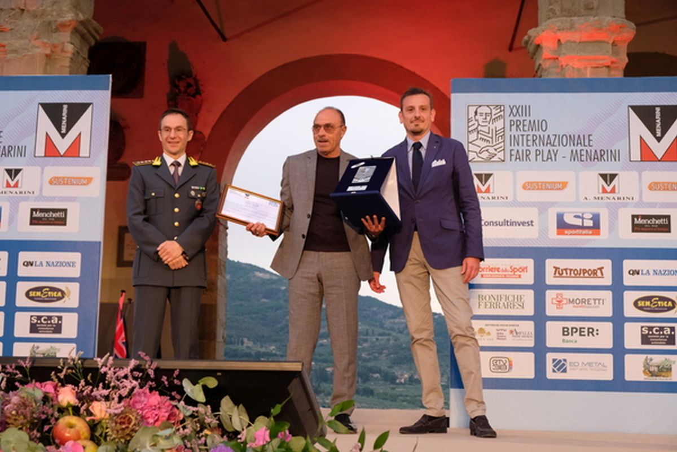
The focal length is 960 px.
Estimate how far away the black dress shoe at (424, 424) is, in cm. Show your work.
Edges: (399, 428), (449, 426)
True span across the line of sight: about 25.7 cm
Span in pixels = sqrt((449 - 399)^2 + (428 - 426)^2) = 50 px
Distance from the camera = focal length * true span / span in pixels = 960 * 25.7 / 50 = 493.4 cm
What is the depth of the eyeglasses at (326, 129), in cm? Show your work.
Edges: (311, 128), (345, 129)
True span across the line of sight: about 18.3 cm
Span in pixels = sqrt((345 - 311)^2 + (129 - 128)^2) = 34 px
Distance from the camera = focal length * true span / span in pixels = 960 * 18.3 / 34 = 516.7 cm
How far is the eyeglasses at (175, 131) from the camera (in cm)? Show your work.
Edges: (160, 130), (190, 131)
True span across the line of sight: about 17.2 cm
Span in pixels = sqrt((190 - 160)^2 + (131 - 130)^2) = 30 px
Distance from the camera = focal length * true span / span in pixels = 960 * 17.2 / 30 = 550.4 cm
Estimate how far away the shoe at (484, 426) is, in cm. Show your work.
Edges: (469, 433), (496, 433)
True span across the line of sight: about 13.7 cm
Span in pixels = 496 - 469 = 27 px
Distance from the camera = focal length * true span / span in pixels = 960 * 13.7 / 27 = 487.1 cm
